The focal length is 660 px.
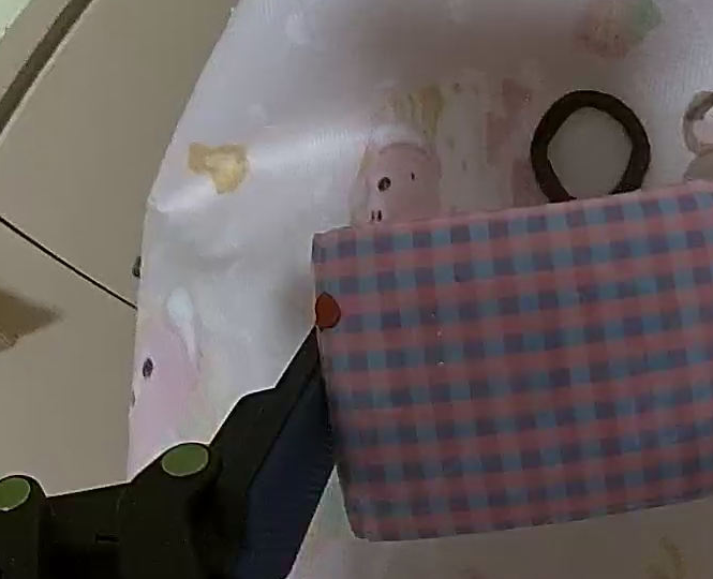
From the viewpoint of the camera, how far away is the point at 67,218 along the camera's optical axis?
1.300 feet

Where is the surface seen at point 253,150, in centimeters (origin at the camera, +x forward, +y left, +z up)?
(22.3, 3.7, 4.6)

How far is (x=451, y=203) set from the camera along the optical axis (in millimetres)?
200

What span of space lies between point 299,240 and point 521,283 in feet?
0.42

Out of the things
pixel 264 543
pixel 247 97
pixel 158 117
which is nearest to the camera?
pixel 264 543

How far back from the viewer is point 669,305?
9.0cm

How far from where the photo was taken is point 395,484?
10.0 centimetres

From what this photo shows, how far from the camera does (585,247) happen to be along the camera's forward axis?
9.3 centimetres

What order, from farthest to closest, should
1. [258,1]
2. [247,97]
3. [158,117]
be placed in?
[158,117], [247,97], [258,1]

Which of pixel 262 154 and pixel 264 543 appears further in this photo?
pixel 262 154

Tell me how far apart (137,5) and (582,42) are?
31.9cm

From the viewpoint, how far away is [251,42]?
17.3 cm

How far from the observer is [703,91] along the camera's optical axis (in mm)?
167

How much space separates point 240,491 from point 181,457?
0.01 meters

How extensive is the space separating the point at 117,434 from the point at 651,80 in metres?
0.47

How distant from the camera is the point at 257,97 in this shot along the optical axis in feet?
0.64

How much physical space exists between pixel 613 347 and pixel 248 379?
0.14m

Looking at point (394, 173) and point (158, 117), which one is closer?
point (394, 173)

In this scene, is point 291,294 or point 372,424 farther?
point 291,294

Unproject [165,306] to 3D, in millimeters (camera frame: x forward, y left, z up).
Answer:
(224, 67, -8)

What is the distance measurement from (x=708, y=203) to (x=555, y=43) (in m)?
0.09

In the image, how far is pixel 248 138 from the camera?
21.6cm

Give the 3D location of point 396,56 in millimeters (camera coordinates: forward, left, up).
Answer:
(173, -9, 63)
